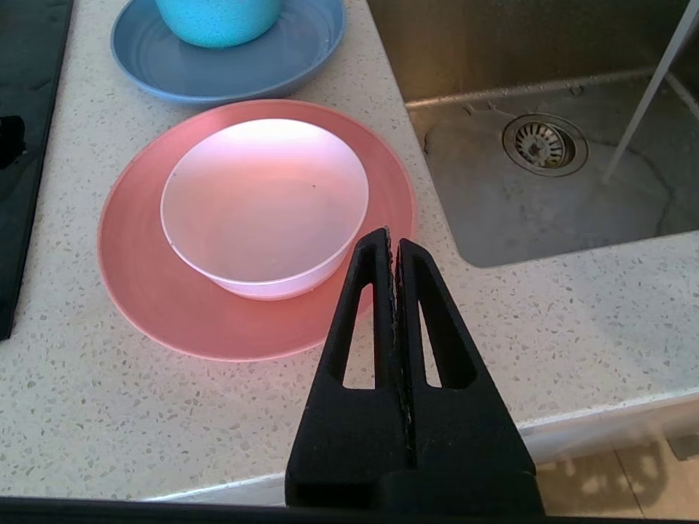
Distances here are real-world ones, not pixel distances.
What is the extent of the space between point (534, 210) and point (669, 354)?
1.171 feet

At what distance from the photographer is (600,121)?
702mm

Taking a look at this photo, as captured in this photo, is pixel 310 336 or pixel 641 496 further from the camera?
pixel 641 496

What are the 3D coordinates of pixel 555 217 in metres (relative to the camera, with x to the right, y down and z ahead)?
(0.264, -0.056, 0.614)

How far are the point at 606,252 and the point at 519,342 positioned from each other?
9.4 cm

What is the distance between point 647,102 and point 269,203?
66.3 cm

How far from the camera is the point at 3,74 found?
0.410m

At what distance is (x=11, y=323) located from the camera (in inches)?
11.89

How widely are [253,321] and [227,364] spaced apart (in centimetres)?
3.3

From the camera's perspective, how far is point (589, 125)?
70.0 centimetres

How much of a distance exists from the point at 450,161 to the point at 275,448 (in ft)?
1.657

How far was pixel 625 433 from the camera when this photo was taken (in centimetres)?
33.2

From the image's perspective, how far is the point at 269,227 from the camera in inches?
12.40

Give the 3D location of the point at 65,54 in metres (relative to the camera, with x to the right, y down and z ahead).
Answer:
(-0.259, -0.189, 0.430)

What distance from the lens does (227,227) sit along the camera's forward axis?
31.2 cm

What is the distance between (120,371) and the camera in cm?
28.9

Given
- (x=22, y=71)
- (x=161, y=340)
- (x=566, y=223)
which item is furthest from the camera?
(x=566, y=223)

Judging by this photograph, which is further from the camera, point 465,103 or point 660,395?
point 465,103

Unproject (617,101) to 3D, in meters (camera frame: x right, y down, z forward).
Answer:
(0.402, -0.241, 0.720)

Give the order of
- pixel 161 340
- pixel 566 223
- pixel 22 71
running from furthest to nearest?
pixel 566 223, pixel 22 71, pixel 161 340

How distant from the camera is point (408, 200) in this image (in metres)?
0.308

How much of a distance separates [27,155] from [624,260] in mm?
446

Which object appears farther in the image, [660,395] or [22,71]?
[22,71]
